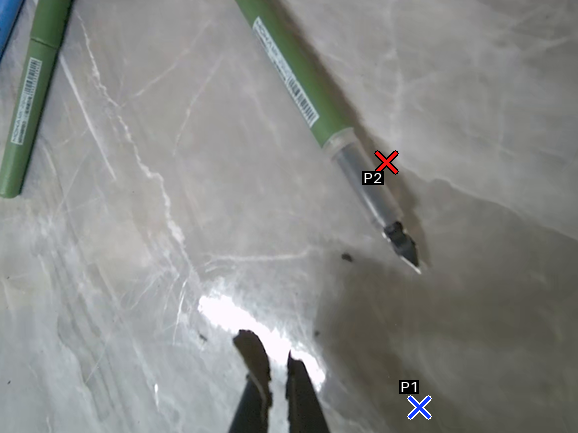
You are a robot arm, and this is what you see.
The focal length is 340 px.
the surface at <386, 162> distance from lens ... 11.0 centimeters.
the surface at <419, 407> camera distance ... 10.8 centimeters.
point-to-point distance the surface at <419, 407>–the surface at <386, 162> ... 7.1 centimeters.
